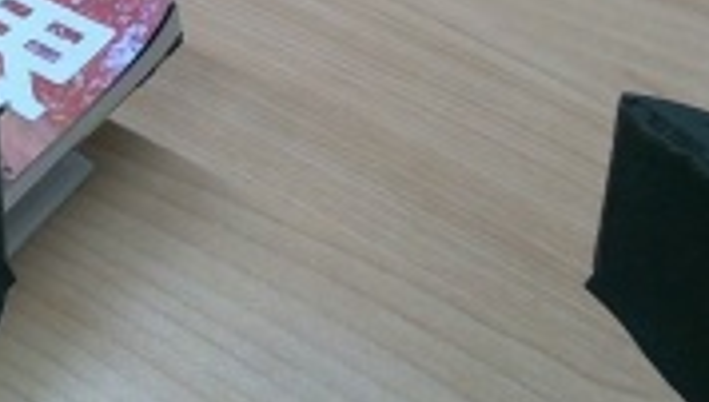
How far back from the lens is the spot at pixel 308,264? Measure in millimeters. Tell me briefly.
209mm from the camera.

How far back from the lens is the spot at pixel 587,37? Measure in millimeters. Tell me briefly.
268mm from the camera.

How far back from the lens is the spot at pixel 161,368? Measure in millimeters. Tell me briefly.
189mm from the camera.

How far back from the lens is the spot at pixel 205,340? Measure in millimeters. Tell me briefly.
194mm from the camera.

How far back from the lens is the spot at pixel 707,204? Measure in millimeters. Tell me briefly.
85mm from the camera.

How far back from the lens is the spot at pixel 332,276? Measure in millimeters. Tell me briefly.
208mm from the camera.

